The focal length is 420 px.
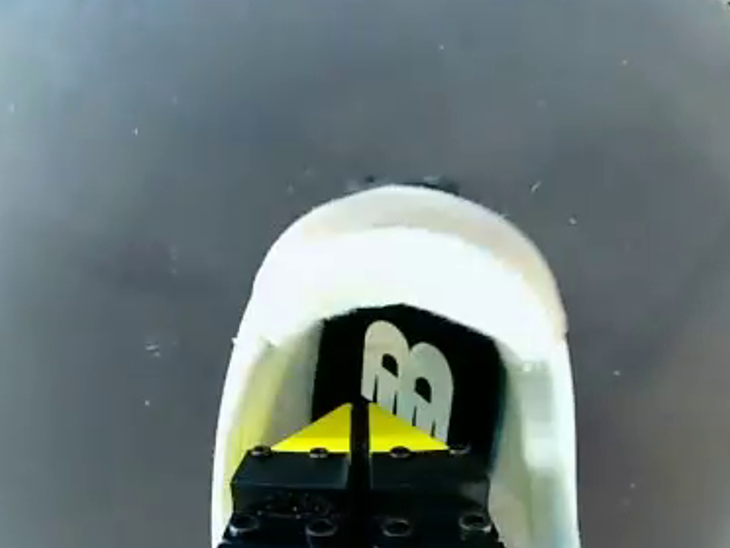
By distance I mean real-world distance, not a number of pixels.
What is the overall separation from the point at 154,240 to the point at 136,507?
0.138 m

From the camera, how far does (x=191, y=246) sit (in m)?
0.180

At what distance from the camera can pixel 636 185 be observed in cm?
17.3

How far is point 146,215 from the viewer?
0.602 feet

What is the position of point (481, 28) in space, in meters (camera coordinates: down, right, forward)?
(-0.131, 0.064, 0.189)

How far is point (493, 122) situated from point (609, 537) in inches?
8.47

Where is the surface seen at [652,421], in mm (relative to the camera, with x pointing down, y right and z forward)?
(74, 139, 157)

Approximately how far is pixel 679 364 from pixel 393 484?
17.1cm

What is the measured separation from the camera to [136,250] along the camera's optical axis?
181 mm

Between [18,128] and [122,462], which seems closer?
[122,462]

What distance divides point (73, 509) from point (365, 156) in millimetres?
252

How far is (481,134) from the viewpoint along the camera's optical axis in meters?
0.180

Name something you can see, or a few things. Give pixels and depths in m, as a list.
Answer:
- black insole [407, 364]: 0.122 m

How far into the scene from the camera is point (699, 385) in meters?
0.157

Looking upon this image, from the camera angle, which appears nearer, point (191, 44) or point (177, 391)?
point (177, 391)

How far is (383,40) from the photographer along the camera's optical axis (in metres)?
0.190

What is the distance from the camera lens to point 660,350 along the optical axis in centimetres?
16.1
